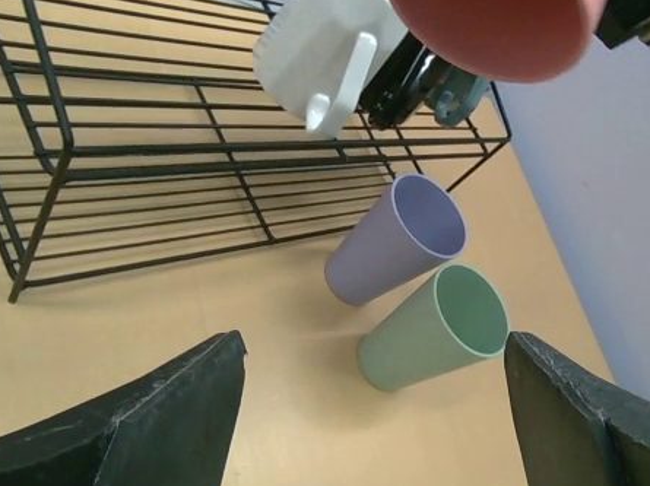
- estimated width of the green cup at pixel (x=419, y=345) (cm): 7.4
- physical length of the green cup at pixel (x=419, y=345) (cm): 13.7
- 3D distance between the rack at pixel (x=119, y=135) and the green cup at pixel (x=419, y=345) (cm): 31.0
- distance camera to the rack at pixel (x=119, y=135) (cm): 48.1
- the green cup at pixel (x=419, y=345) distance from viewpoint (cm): 47.1
